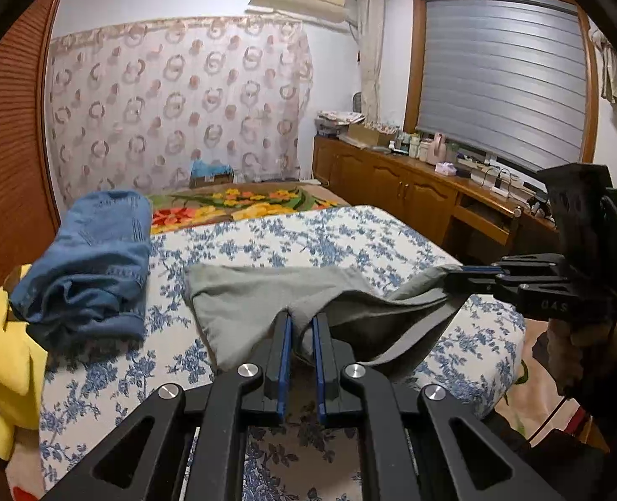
<question>Which is closer to the camera if you compare the spot at (122, 240) and the spot at (384, 132)?</question>
<answer>The closer one is the spot at (122, 240).</answer>
<question>is the spot at (332, 191) nearer to camera compared to the spot at (362, 155)
Write 1 for yes and 0 for no.</question>
<answer>0</answer>
<question>I'd like the distance from the camera to the spot at (304, 170). In feet, please.</question>
<answer>It's 8.0 ft away.</answer>
